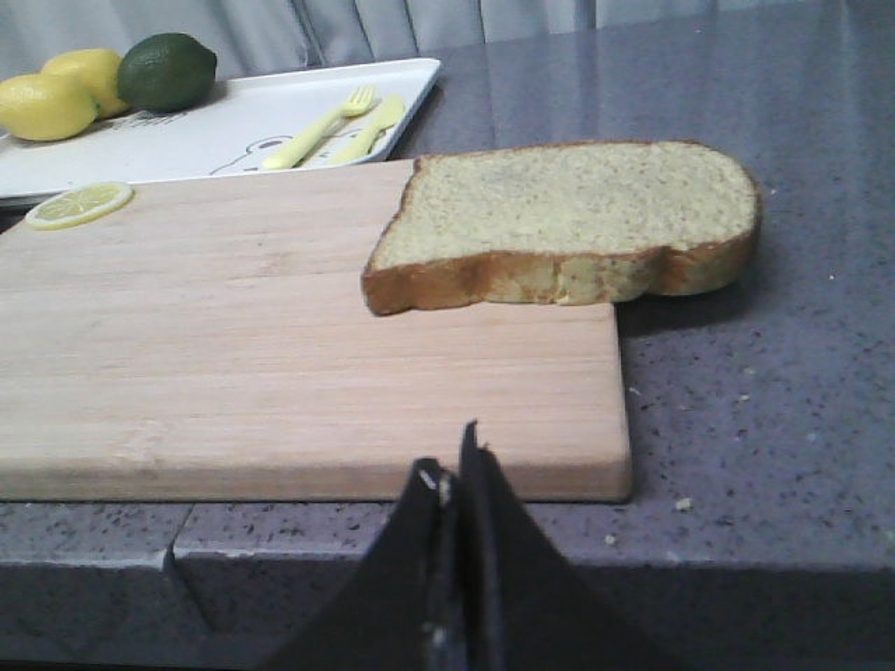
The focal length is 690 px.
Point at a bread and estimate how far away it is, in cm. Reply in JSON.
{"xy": [589, 222], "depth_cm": 25.4}
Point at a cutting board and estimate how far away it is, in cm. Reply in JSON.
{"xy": [197, 355], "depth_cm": 25.0}
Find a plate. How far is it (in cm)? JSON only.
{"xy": [225, 136], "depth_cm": 54.5}
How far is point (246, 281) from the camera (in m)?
0.294
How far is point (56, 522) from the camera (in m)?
0.210
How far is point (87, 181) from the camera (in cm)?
49.5
